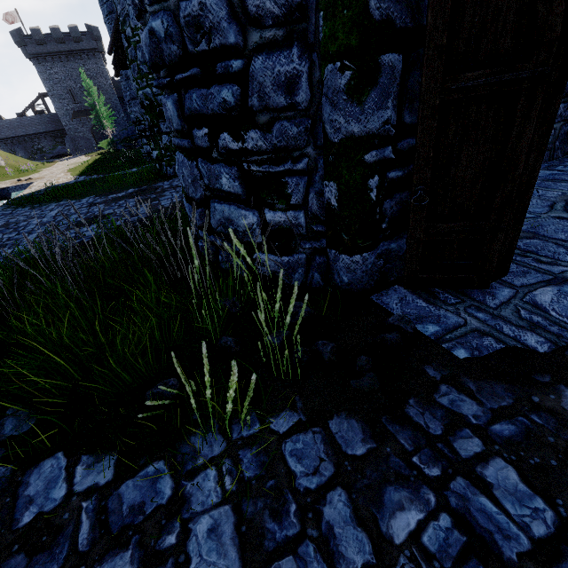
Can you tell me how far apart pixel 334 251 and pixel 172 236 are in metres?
3.98

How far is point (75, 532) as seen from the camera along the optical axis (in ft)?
5.40

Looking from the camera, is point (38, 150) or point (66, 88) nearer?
point (66, 88)

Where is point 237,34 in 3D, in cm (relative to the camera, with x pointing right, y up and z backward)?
(-43, 230, -261)

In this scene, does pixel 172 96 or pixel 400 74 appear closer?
pixel 400 74

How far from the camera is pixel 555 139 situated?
20.3 ft

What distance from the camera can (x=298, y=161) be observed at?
295cm

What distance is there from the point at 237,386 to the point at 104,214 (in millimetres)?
8462

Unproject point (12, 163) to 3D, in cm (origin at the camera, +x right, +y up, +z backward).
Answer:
(-2525, 1120, -2645)

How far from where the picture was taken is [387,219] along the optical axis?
277cm

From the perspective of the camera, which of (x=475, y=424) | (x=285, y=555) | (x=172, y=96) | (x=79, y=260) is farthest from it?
(x=79, y=260)

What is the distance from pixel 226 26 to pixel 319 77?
3.19 feet

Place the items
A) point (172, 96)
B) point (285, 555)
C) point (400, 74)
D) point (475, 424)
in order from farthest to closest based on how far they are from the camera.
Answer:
point (172, 96) → point (400, 74) → point (475, 424) → point (285, 555)

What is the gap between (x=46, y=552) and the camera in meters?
1.58

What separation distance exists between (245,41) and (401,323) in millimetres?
3010

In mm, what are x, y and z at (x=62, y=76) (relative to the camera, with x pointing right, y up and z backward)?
(-35987, 33680, -46156)

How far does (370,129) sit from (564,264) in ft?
8.95

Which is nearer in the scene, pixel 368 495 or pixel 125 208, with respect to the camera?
pixel 368 495

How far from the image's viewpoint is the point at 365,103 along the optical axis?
2.18 meters

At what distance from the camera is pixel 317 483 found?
168 centimetres

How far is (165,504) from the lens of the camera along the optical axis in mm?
1703

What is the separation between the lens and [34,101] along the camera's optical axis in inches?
1921

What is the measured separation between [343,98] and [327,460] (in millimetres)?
2555
